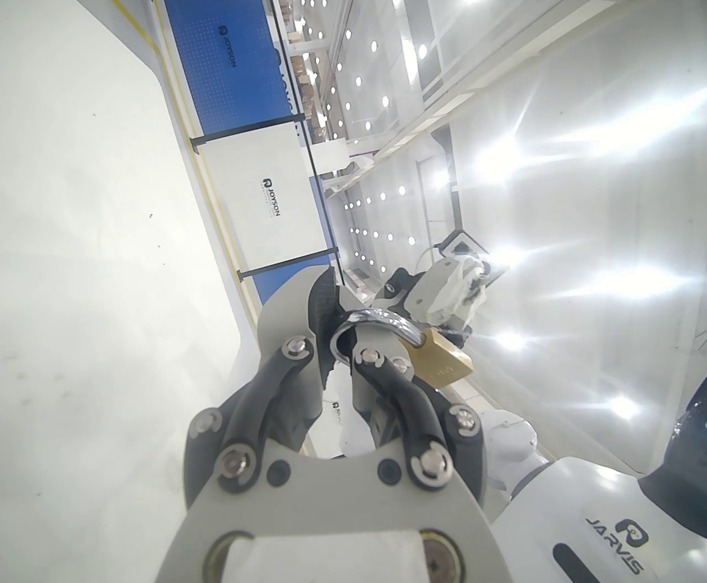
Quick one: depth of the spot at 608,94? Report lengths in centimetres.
278.0 centimetres, roughly.

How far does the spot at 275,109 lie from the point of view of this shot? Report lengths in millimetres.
The camera is 2649 millimetres from the spot at 275,109.

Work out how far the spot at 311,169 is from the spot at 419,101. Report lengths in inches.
Around 146.1 inches, point to point.

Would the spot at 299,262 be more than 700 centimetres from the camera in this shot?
No.

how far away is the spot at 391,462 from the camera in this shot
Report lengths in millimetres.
It's roughly 62 millimetres from the lens.

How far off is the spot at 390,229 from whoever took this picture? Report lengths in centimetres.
Roughly 795.1 centimetres from the viewpoint.

